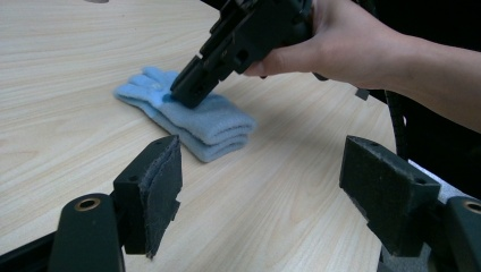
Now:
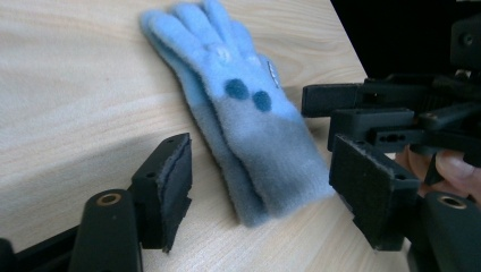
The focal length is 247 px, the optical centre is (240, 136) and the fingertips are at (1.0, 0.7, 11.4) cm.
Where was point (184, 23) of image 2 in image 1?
[134, 83]
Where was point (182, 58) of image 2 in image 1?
[137, 98]
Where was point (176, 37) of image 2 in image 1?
[130, 90]
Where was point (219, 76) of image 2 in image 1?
[158, 95]
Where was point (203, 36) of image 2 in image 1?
[146, 84]
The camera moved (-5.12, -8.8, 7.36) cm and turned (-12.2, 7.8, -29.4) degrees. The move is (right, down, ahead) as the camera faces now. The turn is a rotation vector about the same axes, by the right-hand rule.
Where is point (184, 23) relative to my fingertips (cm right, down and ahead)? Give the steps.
In image 1: (134, 83)
Lens distortion: small
Without the rotation = (134, 83) rotated by (12.2, -7.8, 29.4) degrees = (142, -43)
Disparity in y = -43 - 23 = -66 px
Pixels from centre = -43 - 136 = -179 px
Depth = (focal length × move down - pixels from centre × move ahead) / disparity = (247 × (-8.8) - (-179) × 7.36) / (-66) = (-2173.6 - (-1317.44)) / (-66) = -856.16 / (-66) = 13.0 cm
Right of the camera = (x - centre x) × depth / focal length = (184 - 240) × 13.0 / 247 = -2.9 cm
Down from the camera = (y - centre y) × depth / focal length = (23 - 136) × 13.0 / 247 = -5.9 cm
Offset = (right, down, depth) - fingertips = (-2.9, -5.9, 13.0) - (1.0, 0.7, 11.4) = (-3.9, -6.6, 1.6) cm
Between the fingers? no
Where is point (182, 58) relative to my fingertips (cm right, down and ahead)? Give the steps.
In image 1: (137, 98)
Lens distortion: small
Without the rotation = (137, 98) rotated by (12.2, -7.8, 29.4) degrees = (138, -24)
Disparity in y = -24 - 58 = -82 px
Pixels from centre = -24 - 136 = -160 px
Depth = (focal length × move down - pixels from centre × move ahead) / disparity = (247 × (-8.8) - (-160) × 7.36) / (-82) = (-2173.6 - (-1177.6)) / (-82) = -996 / (-82) = 12.1 cm
Right of the camera = (x - centre x) × depth / focal length = (182 - 240) × 12.1 / 247 = -2.8 cm
Down from the camera = (y - centre y) × depth / focal length = (58 - 136) × 12.1 / 247 = -3.8 cm
Offset = (right, down, depth) - fingertips = (-2.8, -3.8, 12.1) - (1.0, 0.7, 11.4) = (-3.8, -4.5, 0.7) cm
Between the fingers? no
